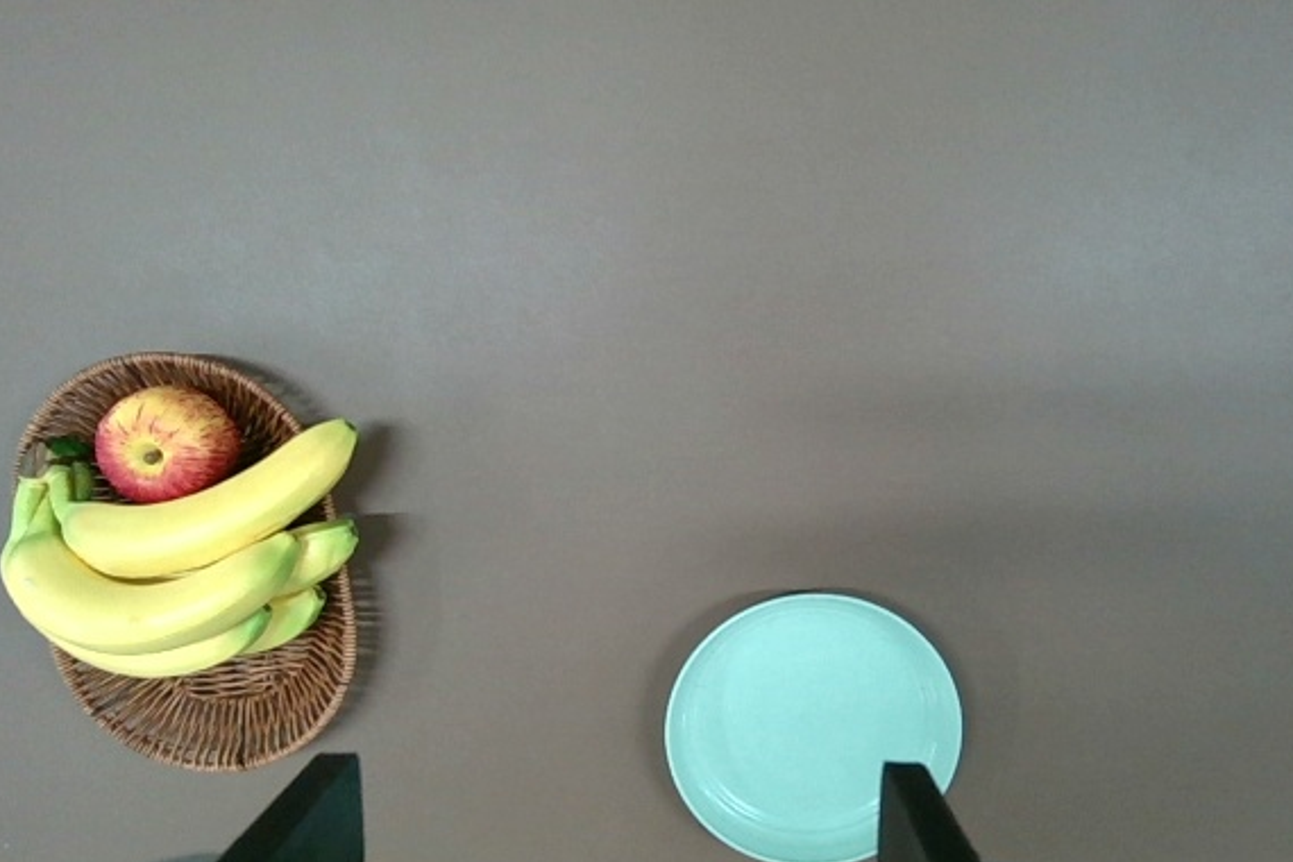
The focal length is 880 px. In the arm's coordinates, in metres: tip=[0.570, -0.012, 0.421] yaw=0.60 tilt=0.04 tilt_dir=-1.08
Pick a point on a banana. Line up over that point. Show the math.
Banana: pixel (189, 531)
Spot straight below the gripper: (666, 490)
Offset right in the image ≈ -0.273 m
Offset up in the image ≈ -0.008 m
Image right, in the arm's axes = (cos(yaw), sin(yaw)) = (cos(0.60), sin(0.60)) = (0.825, 0.565)
Image up, in the arm's axes = (-sin(yaw), cos(yaw)) = (-0.565, 0.825)
Move = offset right × image right + offset up × image up = -0.273 × (0.825, 0.565) + (-0.008) × (-0.565, 0.825) = (-0.221, -0.161) m
New position = tip + move = (0.570, -0.012) + (-0.221, -0.161) = (0.349, -0.173) m
Length of the move = √((-0.221)² + (-0.161)²) = 0.273 m
Already lined up (within 0.02 m)? 0.273 ≥ 0.02, so no
